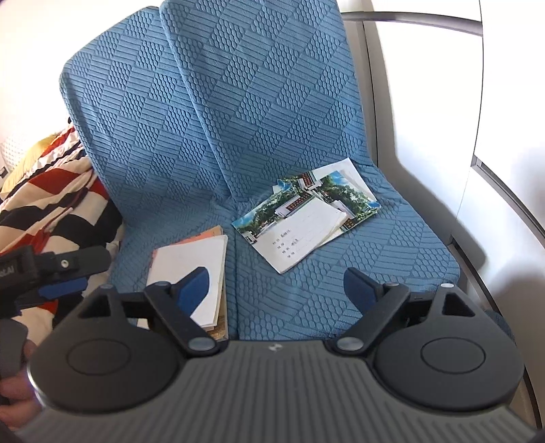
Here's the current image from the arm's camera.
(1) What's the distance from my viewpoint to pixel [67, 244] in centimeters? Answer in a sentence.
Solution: It's 45.0 centimeters away.
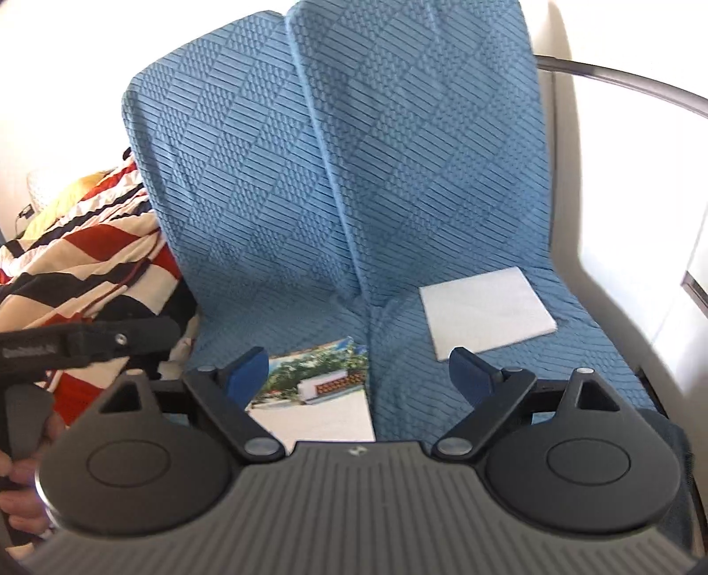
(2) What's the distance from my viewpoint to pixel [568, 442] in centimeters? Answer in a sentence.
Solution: It's 4.9 centimeters away.
